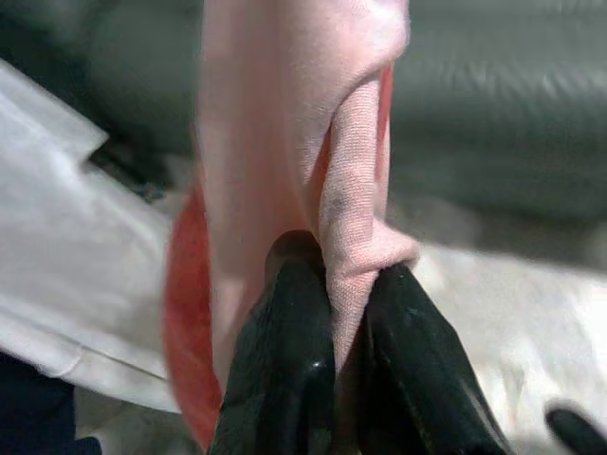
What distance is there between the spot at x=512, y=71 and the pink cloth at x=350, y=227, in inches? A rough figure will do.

24 in

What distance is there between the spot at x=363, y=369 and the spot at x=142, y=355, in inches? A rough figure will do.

21 in

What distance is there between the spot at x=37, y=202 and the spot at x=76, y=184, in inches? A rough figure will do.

3 in

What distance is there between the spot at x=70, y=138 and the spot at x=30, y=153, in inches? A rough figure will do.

3 in

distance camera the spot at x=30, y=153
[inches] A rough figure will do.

20 in

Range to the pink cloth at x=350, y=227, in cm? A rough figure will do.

6 cm

